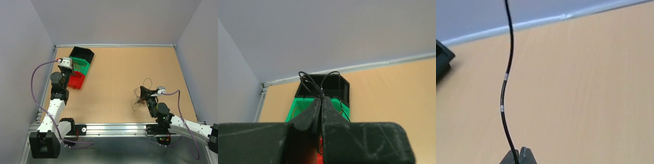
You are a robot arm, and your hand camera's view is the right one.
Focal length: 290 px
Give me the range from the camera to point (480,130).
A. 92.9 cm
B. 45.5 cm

B. 45.5 cm

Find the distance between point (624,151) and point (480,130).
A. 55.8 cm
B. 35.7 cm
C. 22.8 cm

C. 22.8 cm

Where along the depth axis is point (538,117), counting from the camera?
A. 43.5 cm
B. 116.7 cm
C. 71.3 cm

A. 43.5 cm

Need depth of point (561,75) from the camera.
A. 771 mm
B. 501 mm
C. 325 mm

B. 501 mm

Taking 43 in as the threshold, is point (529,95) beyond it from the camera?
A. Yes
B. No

B. No

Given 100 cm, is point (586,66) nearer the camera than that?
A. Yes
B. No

A. Yes

